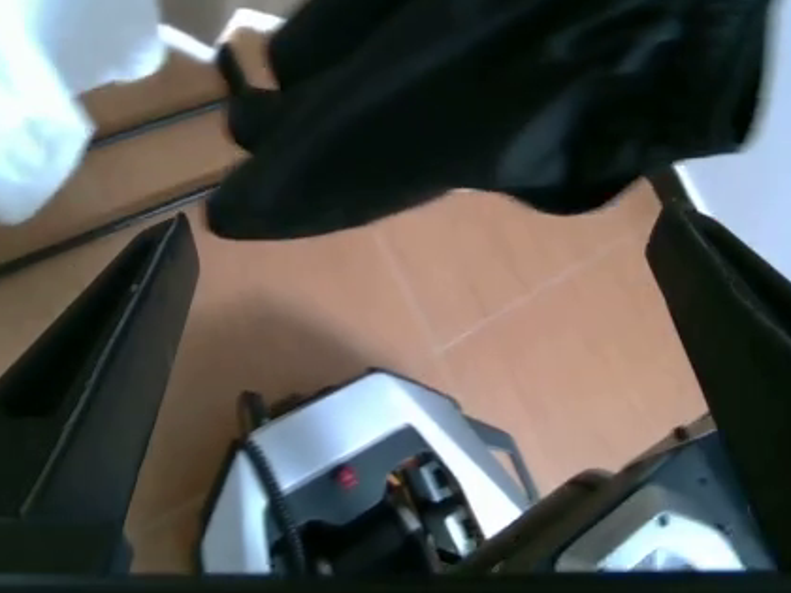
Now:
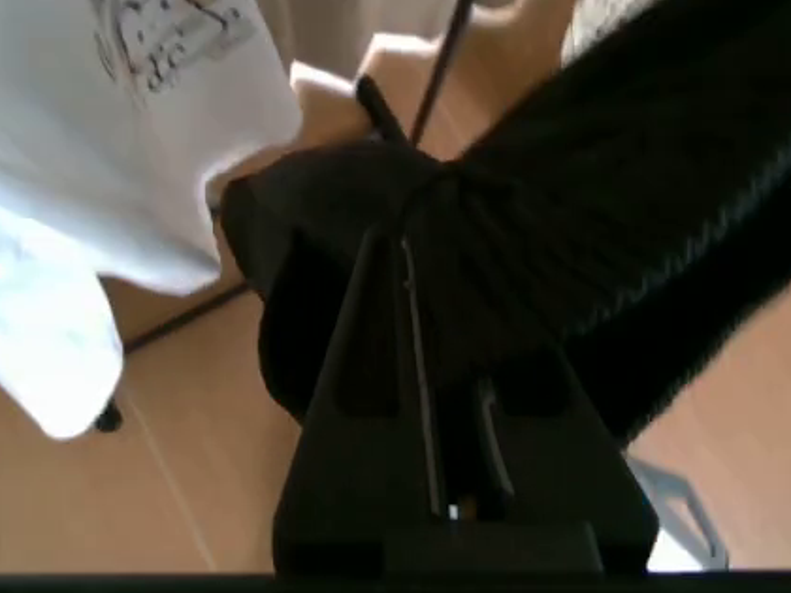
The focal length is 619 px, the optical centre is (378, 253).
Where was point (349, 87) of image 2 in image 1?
[210, 52]
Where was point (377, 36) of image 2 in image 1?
[241, 7]
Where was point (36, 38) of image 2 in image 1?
out of view
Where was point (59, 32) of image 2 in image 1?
out of view
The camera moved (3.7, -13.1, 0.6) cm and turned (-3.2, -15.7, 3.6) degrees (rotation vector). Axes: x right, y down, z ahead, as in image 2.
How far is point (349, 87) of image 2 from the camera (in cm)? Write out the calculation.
Same point in image 1: (210, 52)
Lens distortion: small
Without the rotation = (210, 52) rotated by (3.2, 15.7, -3.6) degrees = (369, 27)
Disparity in y = 27 − 87 = -60 px
Pixels from centre = 27 − 253 = -226 px
Depth = (focal length × move down − pixels from centre × move ahead) ÷ disparity = (619 × (-13.1) − (-226) × 0.6) ÷ (-60) = (-8108.9 − (-135.6)) ÷ (-60) = -7973.3 ÷ (-60) = 132.9 cm
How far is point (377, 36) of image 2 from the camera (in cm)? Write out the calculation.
Same point in image 1: (241, 7)
Lens distortion: small
Without the rotation = (241, 7) rotated by (3.2, 15.7, -3.6) degrees = (395, -23)
Disparity in y = -23 − 36 = -59 px
Pixels from centre = -23 − 253 = -276 px
Depth = (focal length × move down − pixels from centre × move ahead) ÷ disparity = (619 × (-13.1) − (-276) × 0.6) ÷ (-59) = (-8108.9 − (-165.6)) ÷ (-59) = -7943.3 ÷ (-59) = 134.6 cm
